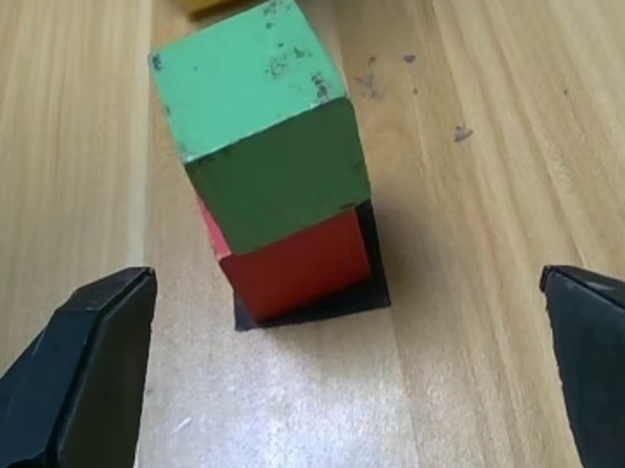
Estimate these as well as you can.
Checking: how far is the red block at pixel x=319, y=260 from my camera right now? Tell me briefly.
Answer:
Along the camera's viewing axis, the red block at pixel x=319, y=260 is 7.7 in out.
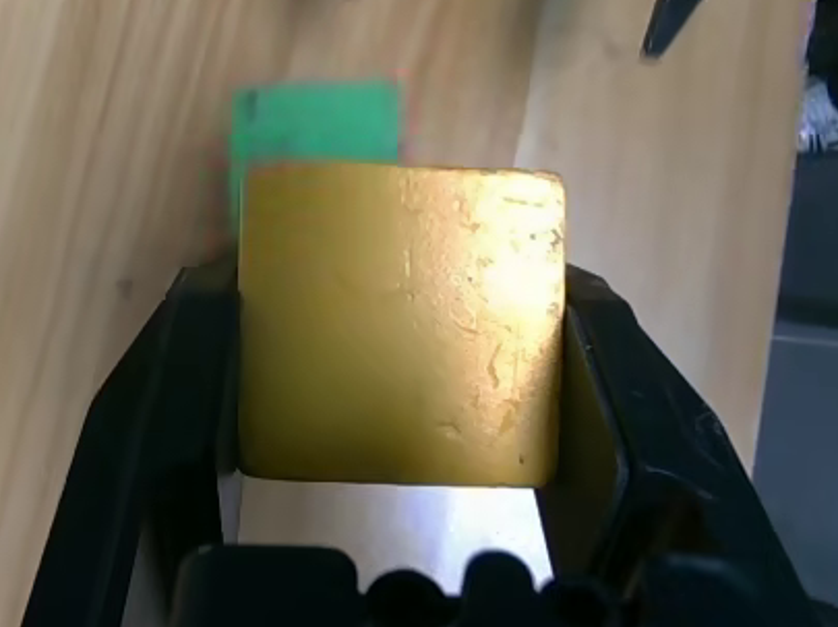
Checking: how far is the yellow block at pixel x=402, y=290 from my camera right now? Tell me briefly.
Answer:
Along the camera's viewing axis, the yellow block at pixel x=402, y=290 is 3.9 in out.
